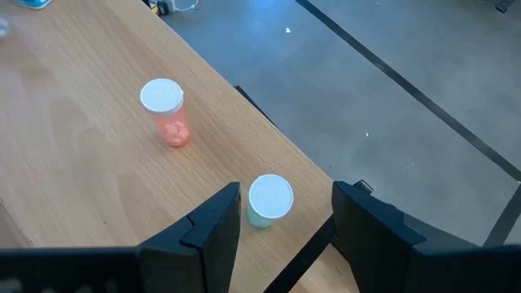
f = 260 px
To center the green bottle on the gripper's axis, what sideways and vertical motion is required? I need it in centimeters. 1 centimeter left and 3 centimeters down
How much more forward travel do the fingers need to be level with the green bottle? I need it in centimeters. about 4 centimeters
